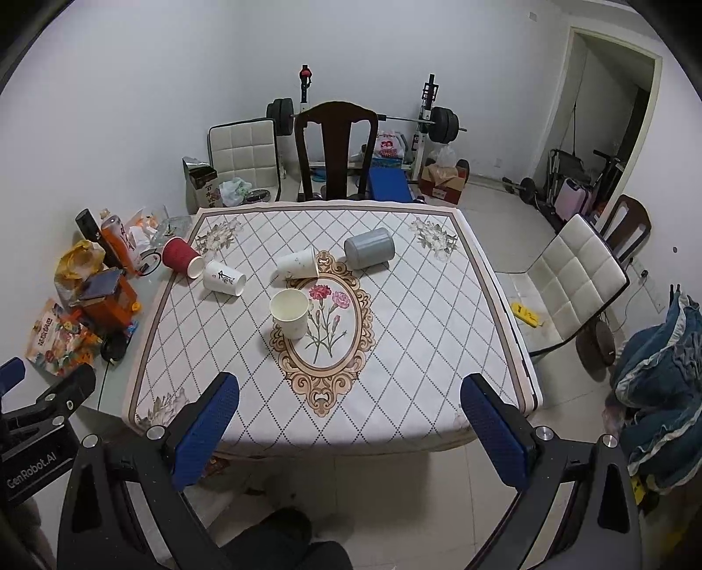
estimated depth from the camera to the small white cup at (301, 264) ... 58.2 centimeters
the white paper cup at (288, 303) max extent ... 9.9 centimeters
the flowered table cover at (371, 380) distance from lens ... 48.7 centimeters
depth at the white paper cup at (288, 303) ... 48.7 centimeters
